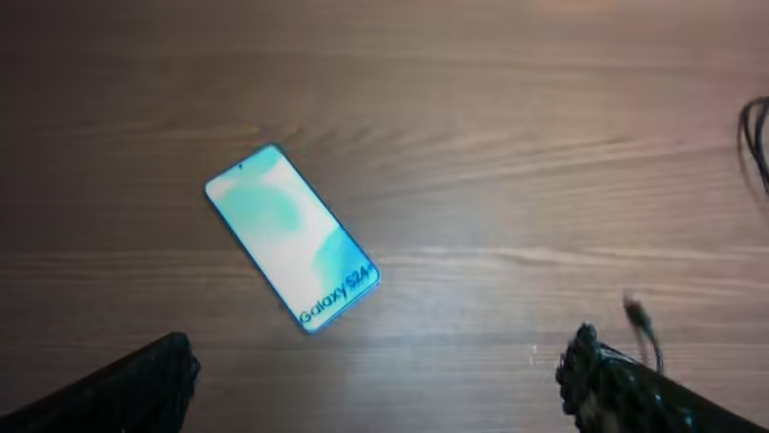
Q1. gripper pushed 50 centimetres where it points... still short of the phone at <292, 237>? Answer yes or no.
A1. No.

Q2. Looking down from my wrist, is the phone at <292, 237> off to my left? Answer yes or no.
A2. Yes.

